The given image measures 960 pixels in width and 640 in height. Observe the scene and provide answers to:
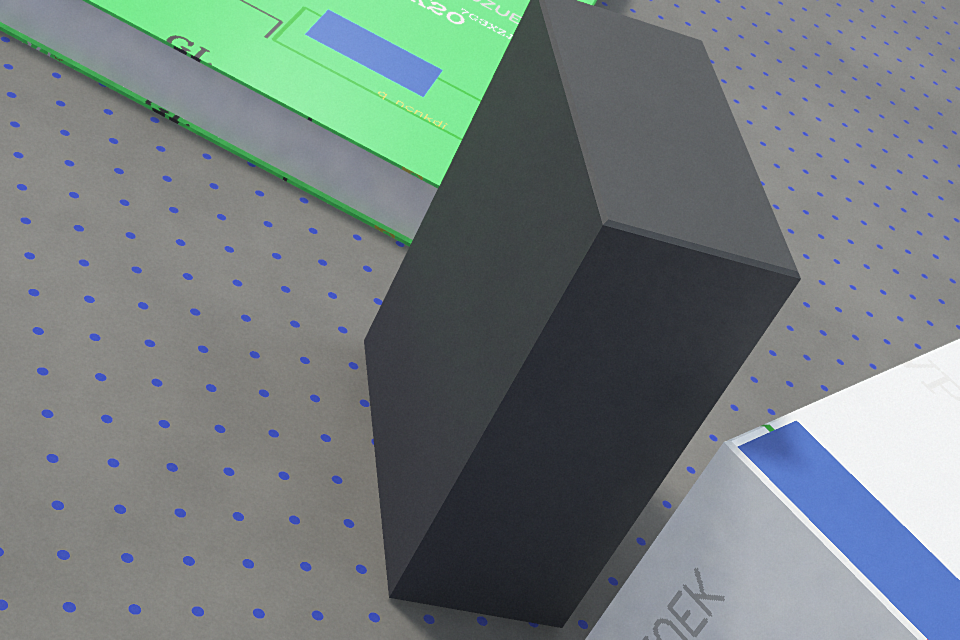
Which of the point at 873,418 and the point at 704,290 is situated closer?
the point at 704,290

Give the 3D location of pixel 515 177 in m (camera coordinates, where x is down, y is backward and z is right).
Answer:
(-0.027, -0.307, 0.007)

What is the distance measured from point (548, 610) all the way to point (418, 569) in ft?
0.101

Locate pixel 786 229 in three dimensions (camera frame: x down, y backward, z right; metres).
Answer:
(-0.028, -0.502, 0.095)

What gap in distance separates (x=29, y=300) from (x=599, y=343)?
0.131 meters

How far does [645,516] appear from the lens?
1.218ft

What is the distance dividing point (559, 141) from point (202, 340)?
106 mm

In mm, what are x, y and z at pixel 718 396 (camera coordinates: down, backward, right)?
(14, -293, 43)

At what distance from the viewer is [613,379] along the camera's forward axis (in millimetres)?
287

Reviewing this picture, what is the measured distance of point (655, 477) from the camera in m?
0.306

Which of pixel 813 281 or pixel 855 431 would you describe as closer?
pixel 855 431

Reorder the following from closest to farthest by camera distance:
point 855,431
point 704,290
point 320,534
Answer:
point 704,290 → point 855,431 → point 320,534

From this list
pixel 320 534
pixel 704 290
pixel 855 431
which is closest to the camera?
pixel 704 290

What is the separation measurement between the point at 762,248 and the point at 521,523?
73 mm

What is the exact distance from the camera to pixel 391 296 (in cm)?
36.4

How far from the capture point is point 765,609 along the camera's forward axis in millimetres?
287

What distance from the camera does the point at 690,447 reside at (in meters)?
0.398

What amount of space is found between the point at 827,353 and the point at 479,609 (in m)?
0.171

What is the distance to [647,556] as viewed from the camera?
30.4 cm

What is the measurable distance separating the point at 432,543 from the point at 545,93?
0.088 meters

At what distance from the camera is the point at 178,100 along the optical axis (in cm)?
41.1

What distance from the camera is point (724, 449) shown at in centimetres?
28.6
